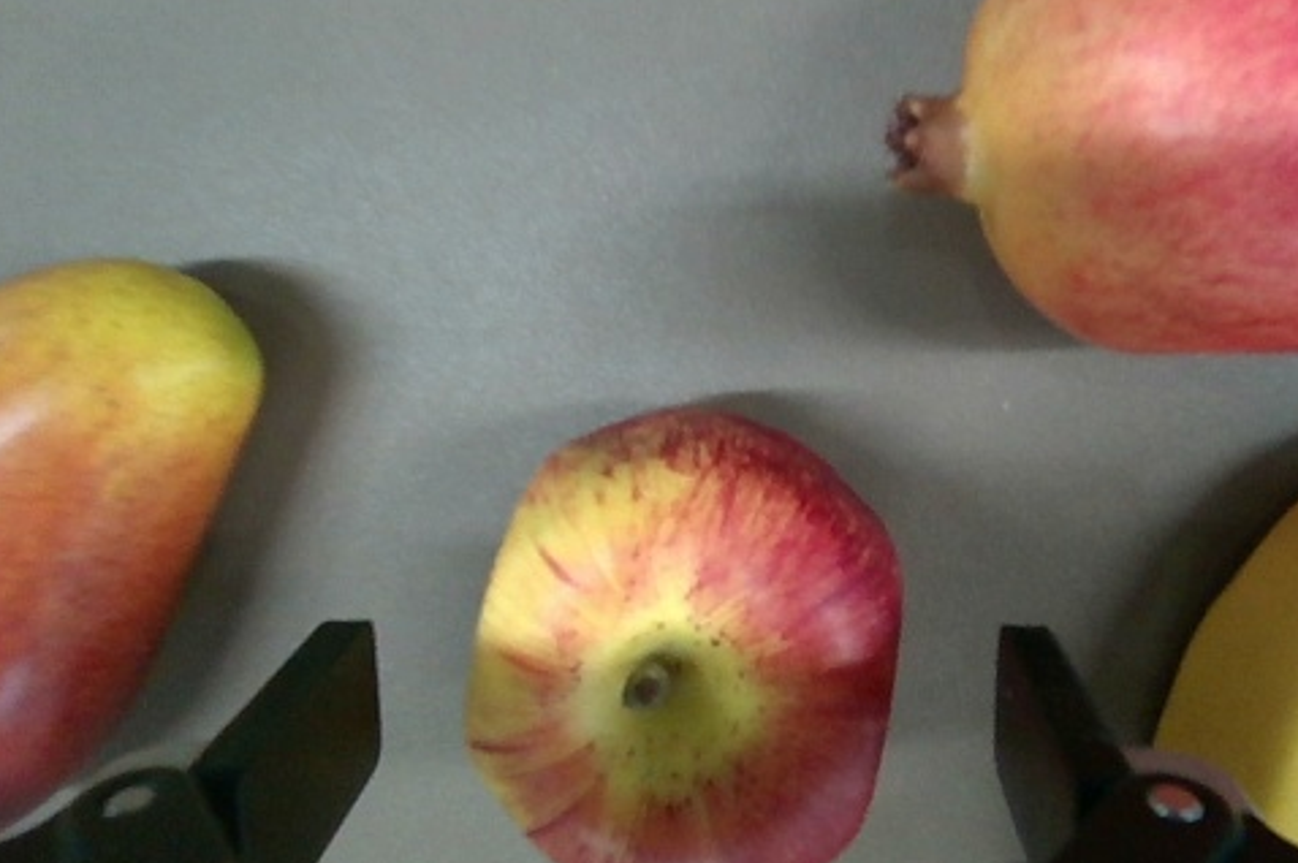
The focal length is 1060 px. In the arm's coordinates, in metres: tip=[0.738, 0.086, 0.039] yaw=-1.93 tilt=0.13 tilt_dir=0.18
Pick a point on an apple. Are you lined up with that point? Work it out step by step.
Apple: pixel (685, 649)
Where the gripper would land: (686, 683)
Gap right in the image ≈ 0.002 m
Gap up in the image ≈ 0.011 m
Image right, in the arm's axes = (cos(yaw), sin(yaw)) = (cos(-1.93), sin(-1.93)) = (-0.352, -0.936)
Image up, in the arm's axes = (-sin(yaw), cos(yaw)) = (0.936, -0.352)
Move = gap right × image right + gap up × image up = 0.002 × (-0.352, -0.936) + 0.011 × (0.936, -0.352) = (0.010, -0.006) m
Goal = tip + move = (0.738, 0.086) + (0.010, -0.006) = (0.748, 0.080) m
Distance to move = √(0.010² + (-0.006)²) = 0.012 m
Lined up (within 0.02 m)? 0.012 < 0.02, so yes
